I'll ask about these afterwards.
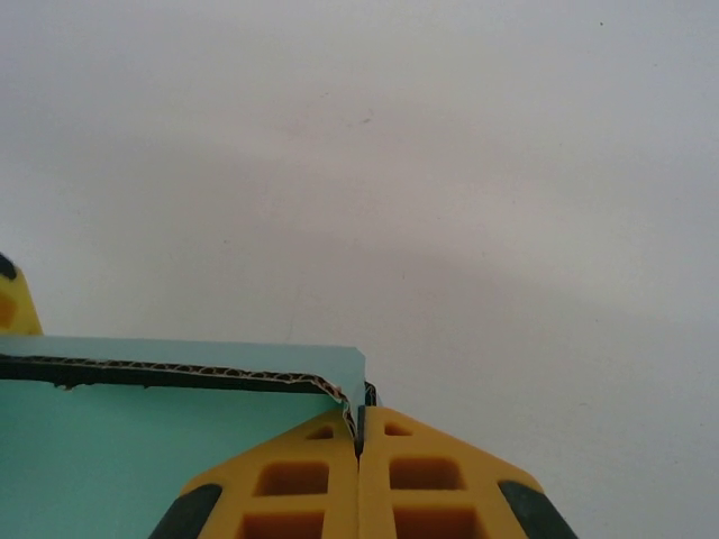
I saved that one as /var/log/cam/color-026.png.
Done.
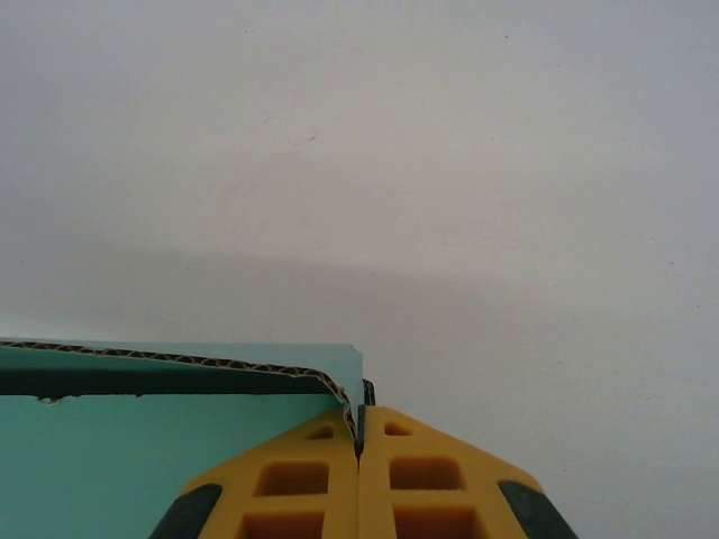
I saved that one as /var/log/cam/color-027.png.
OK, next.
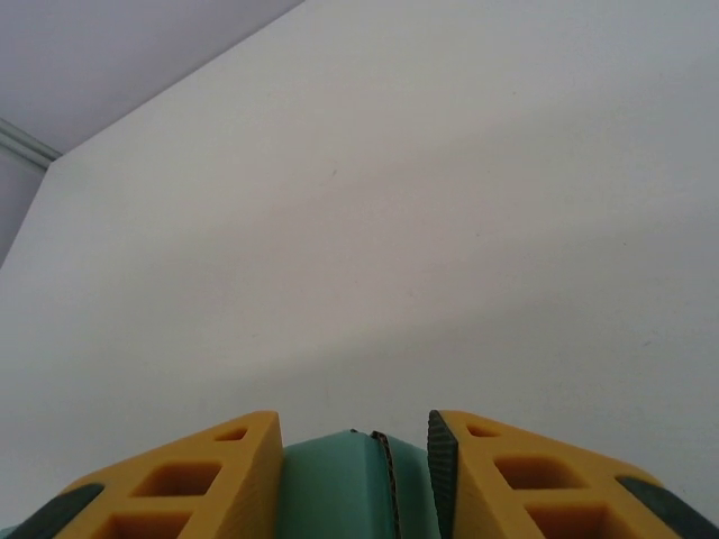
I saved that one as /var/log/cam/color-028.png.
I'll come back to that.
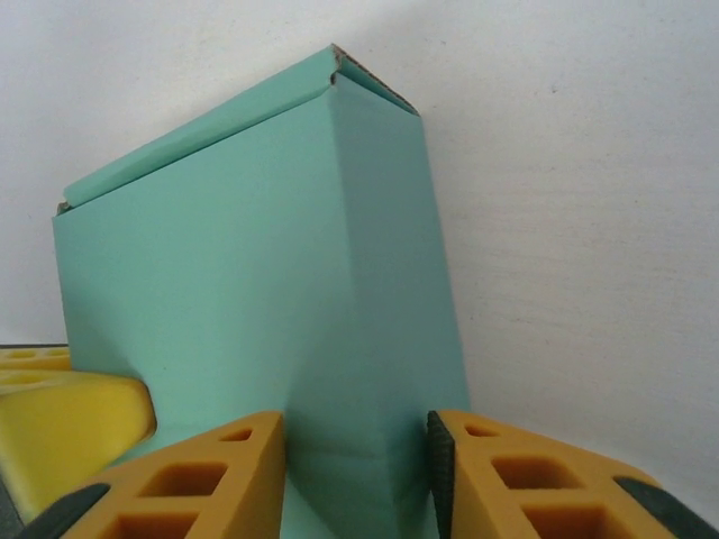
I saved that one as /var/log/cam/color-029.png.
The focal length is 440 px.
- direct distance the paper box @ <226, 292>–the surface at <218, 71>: 9 cm
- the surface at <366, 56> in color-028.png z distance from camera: 33 cm
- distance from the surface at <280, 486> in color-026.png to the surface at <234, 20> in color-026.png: 36 cm
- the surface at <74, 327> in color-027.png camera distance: 23 cm
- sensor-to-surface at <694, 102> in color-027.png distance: 29 cm
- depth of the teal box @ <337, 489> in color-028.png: 8 cm
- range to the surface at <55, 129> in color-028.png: 67 cm
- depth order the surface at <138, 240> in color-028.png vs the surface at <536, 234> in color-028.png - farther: the surface at <138, 240> in color-028.png
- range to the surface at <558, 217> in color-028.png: 19 cm
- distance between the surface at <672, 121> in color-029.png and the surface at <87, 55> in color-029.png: 22 cm
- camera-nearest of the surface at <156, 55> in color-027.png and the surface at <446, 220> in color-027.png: the surface at <446, 220> in color-027.png
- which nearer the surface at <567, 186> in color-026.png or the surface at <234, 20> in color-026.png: the surface at <567, 186> in color-026.png
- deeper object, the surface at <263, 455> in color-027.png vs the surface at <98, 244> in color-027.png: the surface at <98, 244> in color-027.png
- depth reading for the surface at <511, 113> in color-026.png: 27 cm
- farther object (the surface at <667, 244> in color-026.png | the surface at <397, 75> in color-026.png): the surface at <397, 75> in color-026.png
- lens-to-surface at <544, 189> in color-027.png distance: 26 cm
